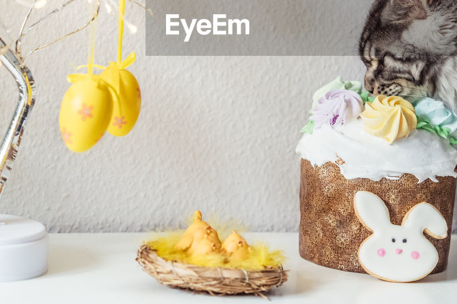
A gripper closing on the easter cake @ (380, 170) needs an opening of about 11.9 centimetres.
Relative to the camera, the easter cake @ (380, 170) sits at a depth of 75.8 centimetres.
The real width of the bunny cookie @ (398, 239) is roughly 6.7 centimetres.
